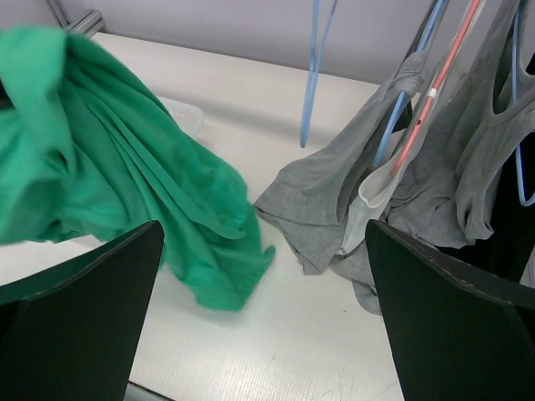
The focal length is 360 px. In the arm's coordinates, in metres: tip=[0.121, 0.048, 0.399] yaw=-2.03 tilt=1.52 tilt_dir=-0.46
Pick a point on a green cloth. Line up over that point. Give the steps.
Green cloth: at (87, 157)
Going straight down, the gripper lands at: (272, 378)
Error right in the image ≈ -0.121 m
Error up in the image ≈ 0.085 m
Image right, in the arm's axes = (cos(yaw), sin(yaw)) = (cos(-2.03), sin(-2.03)) = (-0.443, -0.896)
Image up, in the arm's axes = (-sin(yaw), cos(yaw)) = (0.896, -0.443)
Move = error right · image right + error up · image up = -0.121 · (-0.443, -0.896) + 0.085 · (0.896, -0.443) = (0.130, 0.071) m
Goal = tip + move = (0.121, 0.048) + (0.130, 0.071) = (0.251, 0.119) m
Distance to move = √(0.130² + 0.071²) = 0.148 m
Lined up before moving (within 0.02 m)? 0.148 ≥ 0.02, so no
